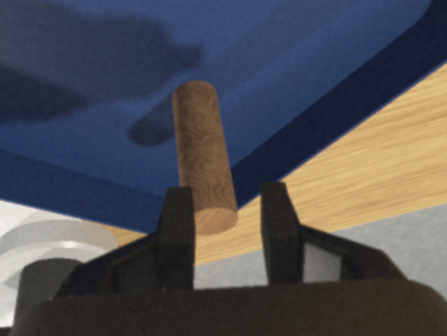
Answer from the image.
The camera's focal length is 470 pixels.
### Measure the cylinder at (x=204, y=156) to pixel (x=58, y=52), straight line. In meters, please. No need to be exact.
around 0.09 m

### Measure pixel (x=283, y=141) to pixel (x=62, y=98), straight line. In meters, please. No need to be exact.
around 0.13 m

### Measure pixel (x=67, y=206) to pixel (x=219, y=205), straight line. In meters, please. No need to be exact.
around 0.12 m

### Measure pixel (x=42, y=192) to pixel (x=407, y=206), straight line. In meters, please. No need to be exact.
around 0.30 m

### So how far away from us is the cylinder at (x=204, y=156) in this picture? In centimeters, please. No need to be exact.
around 22 cm

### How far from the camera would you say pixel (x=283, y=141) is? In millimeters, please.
around 286 mm

